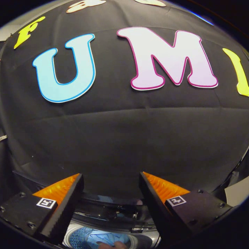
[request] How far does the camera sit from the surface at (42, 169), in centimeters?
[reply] That's 54.1 centimeters.
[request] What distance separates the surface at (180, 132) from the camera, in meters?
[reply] 0.367 meters or so.
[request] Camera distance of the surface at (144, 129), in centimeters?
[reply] The camera is 38.2 centimeters from the surface at (144, 129).
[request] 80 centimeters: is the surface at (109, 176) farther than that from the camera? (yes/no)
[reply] no
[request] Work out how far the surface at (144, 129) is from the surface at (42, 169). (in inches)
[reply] 26.8 inches or so.
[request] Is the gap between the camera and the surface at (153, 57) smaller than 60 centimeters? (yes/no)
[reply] yes
